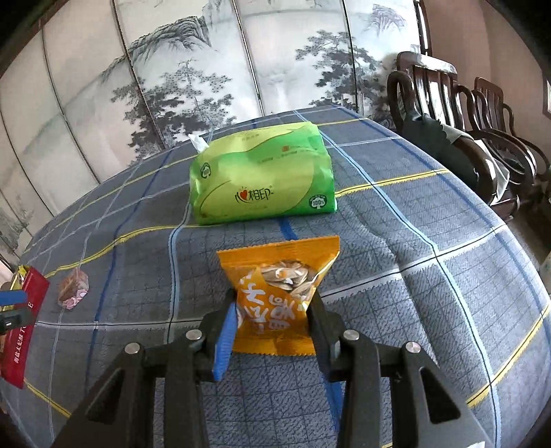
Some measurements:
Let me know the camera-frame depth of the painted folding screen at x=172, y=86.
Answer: 66.0 cm
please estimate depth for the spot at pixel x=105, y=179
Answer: 87.7 cm
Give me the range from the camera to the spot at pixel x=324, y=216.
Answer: 18.1 cm
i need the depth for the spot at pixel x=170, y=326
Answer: 13.4 cm
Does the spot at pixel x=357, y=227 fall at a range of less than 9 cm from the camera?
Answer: nope
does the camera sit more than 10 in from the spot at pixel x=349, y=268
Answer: nope
